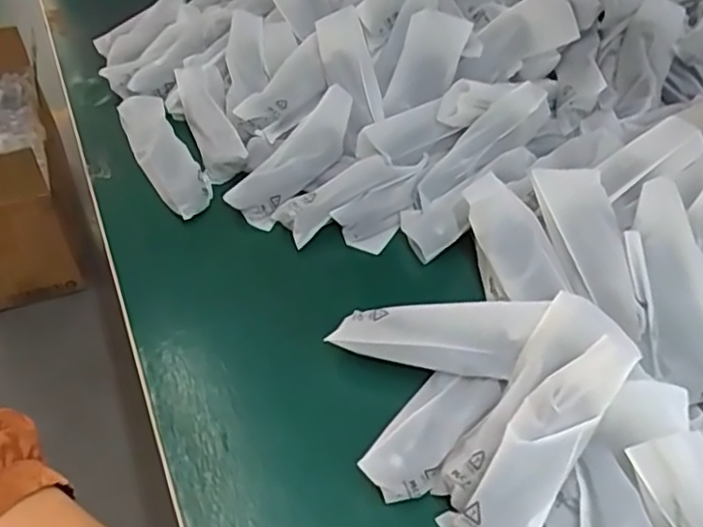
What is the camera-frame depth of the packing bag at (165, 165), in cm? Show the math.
Edge pixels: (129, 97), (198, 214)
Actual size across the line of sight ≈ 12.7 cm
Size in pixels = √((198 - 129)² + (214 - 97)²) = 136 px
Focal length ≈ 660 px
Distance from the camera = focal length × actual size / size in pixels = 660 × 12.7 / 136 = 61.6 cm
